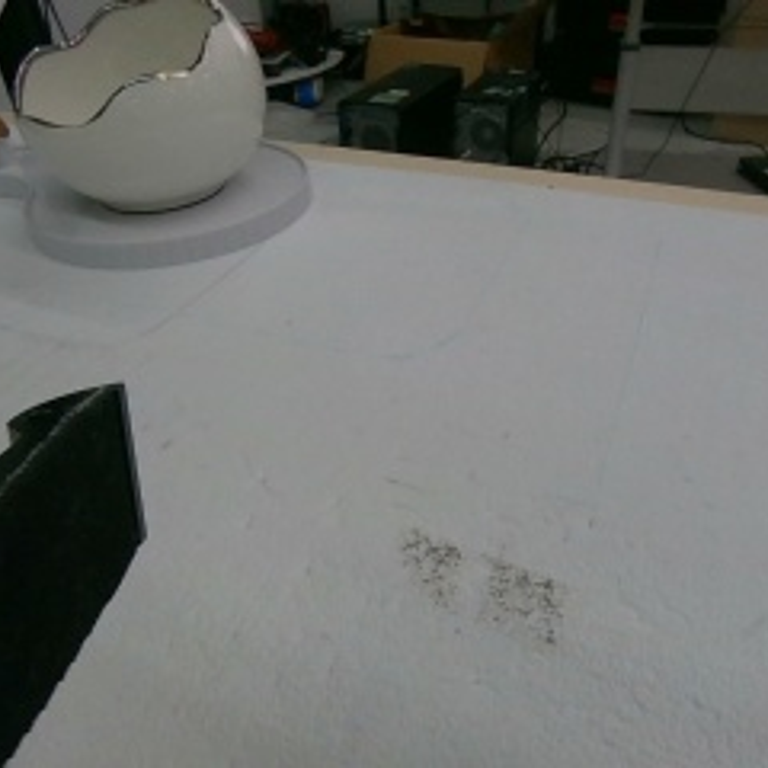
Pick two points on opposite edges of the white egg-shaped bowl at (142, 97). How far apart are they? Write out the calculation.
Actual size ~ 13.3 cm
Opposite edges: (17, 105), (264, 105)
Apparent size = 264 - 17 = 247 px
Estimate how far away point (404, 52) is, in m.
2.500
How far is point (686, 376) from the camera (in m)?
0.274
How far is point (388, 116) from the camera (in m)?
1.595
